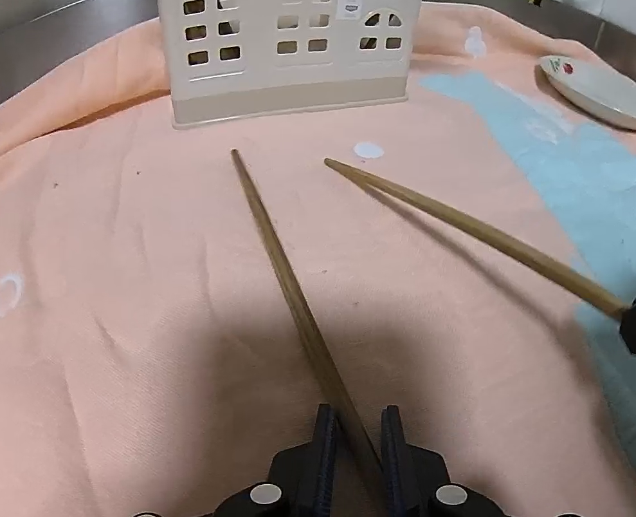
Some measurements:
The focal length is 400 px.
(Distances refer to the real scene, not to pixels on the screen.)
The spot at (354, 35) lies at a distance from the spot at (445, 489) of about 281 millimeters.
Between the spot at (592, 62) and the spot at (578, 28), the distance is 78 millimeters.
The camera sees the spot at (535, 302) at a depth of 157 millimeters.
The spot at (445, 489) sits 70 millimeters from the camera.
The vector from the spot at (621, 237) to the spot at (372, 152) has a length of 168 millimeters.
From the viewpoint of this photo, the spot at (578, 28) is 437 millimeters away.
The photo places the spot at (372, 152) at a depth of 243 millimeters.
Measured from the camera, the closer of the spot at (621, 237) and the spot at (354, 35) is the spot at (621, 237).
